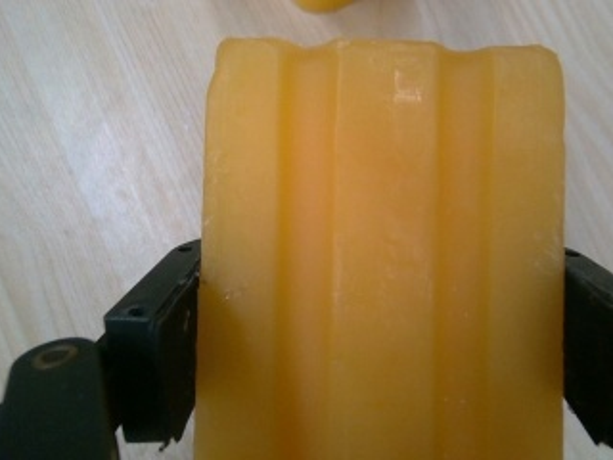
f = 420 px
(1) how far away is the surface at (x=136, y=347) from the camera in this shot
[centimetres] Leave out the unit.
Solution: 6.4
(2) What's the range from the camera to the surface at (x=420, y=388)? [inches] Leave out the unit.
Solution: 2.9
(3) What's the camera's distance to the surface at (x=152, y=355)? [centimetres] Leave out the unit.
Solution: 6.5
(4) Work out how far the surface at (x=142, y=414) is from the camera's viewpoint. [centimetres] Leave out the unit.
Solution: 6.8
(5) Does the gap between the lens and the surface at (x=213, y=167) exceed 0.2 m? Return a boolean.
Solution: False
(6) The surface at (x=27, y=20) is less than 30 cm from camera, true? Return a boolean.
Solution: True
